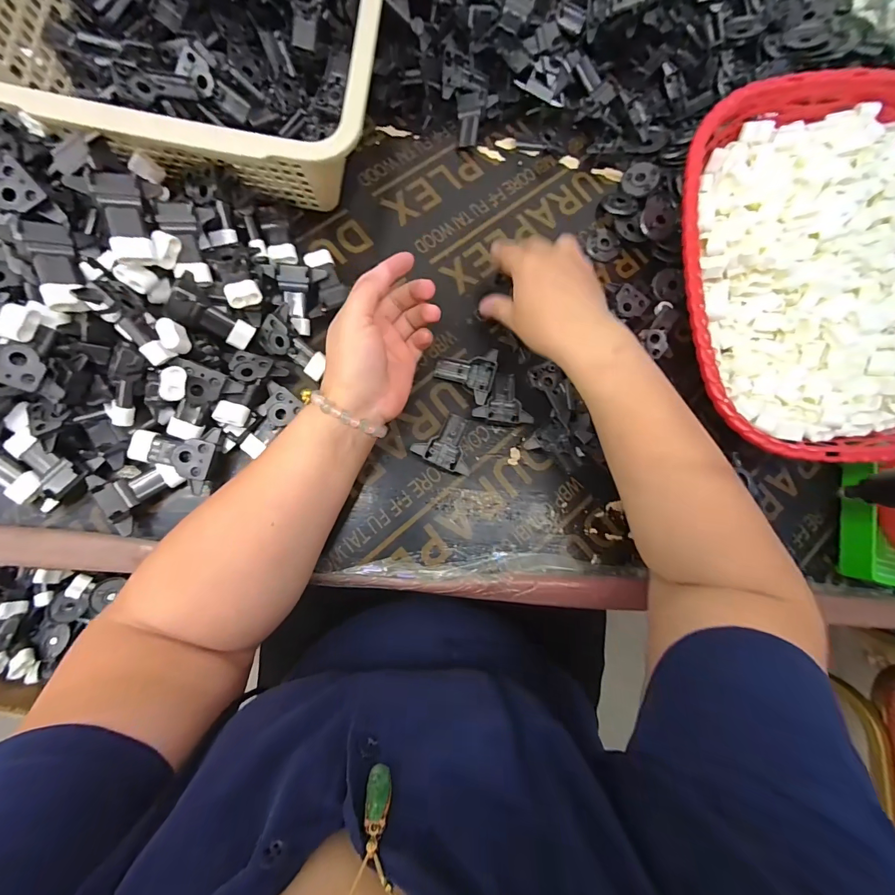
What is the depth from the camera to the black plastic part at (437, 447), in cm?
37.8
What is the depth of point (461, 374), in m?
0.384
